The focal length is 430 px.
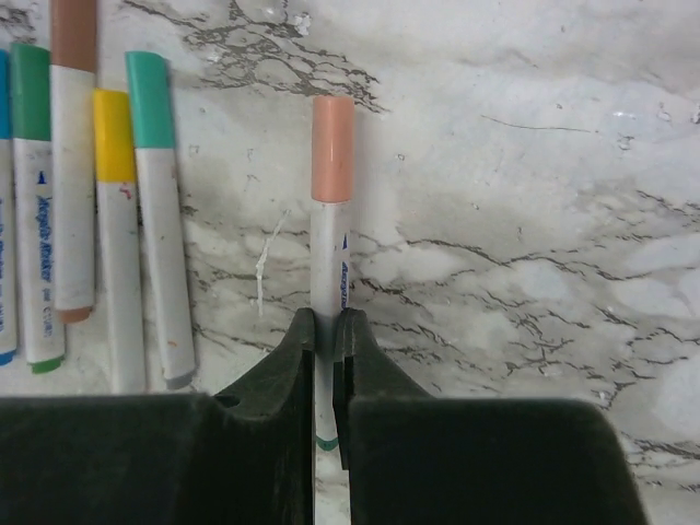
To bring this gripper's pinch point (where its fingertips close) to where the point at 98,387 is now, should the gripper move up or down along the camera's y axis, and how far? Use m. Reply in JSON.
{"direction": "down", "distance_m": 0.035}

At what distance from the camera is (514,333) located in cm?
16.0

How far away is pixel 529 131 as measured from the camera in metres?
0.14

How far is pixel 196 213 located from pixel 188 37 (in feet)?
0.20

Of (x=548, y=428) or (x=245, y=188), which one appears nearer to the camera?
(x=548, y=428)

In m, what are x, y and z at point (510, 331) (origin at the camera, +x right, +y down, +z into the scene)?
(0.059, 0.025, 0.160)

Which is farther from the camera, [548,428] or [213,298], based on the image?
[213,298]

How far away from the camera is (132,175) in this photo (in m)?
0.15

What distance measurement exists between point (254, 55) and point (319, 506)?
18.4cm

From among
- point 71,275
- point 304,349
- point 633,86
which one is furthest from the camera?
point 71,275

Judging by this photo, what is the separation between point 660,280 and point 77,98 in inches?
8.29

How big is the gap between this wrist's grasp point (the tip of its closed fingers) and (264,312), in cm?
3.2

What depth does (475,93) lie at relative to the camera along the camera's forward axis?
140 millimetres

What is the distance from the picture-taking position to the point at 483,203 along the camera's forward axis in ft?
0.49

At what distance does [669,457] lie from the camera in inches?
6.60

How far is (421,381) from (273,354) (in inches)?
3.36

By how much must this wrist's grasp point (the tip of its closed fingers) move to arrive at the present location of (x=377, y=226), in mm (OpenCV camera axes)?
(16, -32, 5)

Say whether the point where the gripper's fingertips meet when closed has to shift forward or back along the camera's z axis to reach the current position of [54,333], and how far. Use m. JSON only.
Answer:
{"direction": "forward", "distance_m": 0.021}

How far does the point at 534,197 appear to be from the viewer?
14.7 cm

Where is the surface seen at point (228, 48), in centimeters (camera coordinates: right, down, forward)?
(-4.1, -7.2, 14.3)

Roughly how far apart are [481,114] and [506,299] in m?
0.07

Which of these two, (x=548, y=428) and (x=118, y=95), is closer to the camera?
(x=548, y=428)

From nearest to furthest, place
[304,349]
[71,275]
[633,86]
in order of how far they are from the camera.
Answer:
[304,349], [633,86], [71,275]

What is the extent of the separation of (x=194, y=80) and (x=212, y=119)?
0.01 metres

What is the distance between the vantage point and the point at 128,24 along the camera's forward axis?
144 mm

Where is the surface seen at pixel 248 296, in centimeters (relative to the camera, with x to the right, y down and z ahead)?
(-4.0, 1.2, 16.6)

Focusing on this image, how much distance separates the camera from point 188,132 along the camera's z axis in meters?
0.15
